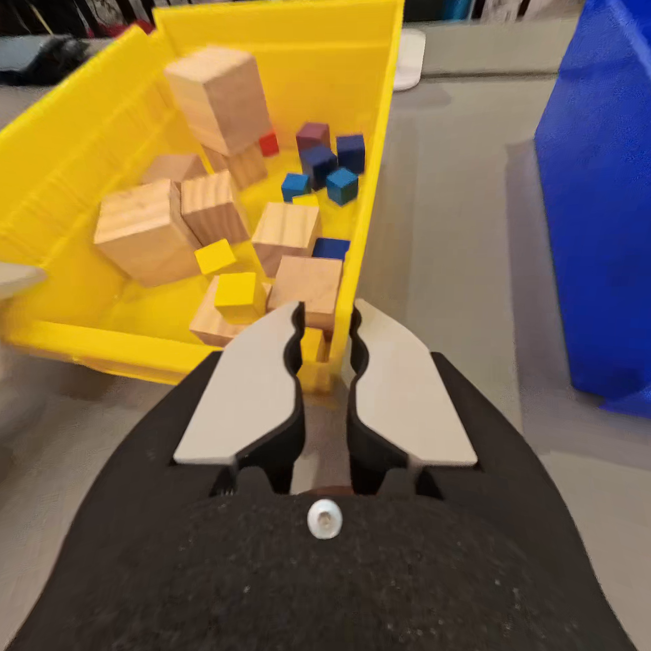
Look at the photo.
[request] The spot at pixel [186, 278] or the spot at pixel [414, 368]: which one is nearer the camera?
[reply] spot at pixel [414, 368]
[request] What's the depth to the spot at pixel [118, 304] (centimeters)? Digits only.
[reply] 22.3
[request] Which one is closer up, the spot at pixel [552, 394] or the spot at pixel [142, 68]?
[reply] spot at pixel [552, 394]
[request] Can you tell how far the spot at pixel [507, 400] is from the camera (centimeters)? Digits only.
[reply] 16.4
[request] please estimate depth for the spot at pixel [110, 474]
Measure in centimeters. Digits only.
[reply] 6.0
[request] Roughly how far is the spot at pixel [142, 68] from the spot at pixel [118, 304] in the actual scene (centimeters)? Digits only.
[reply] 19.6
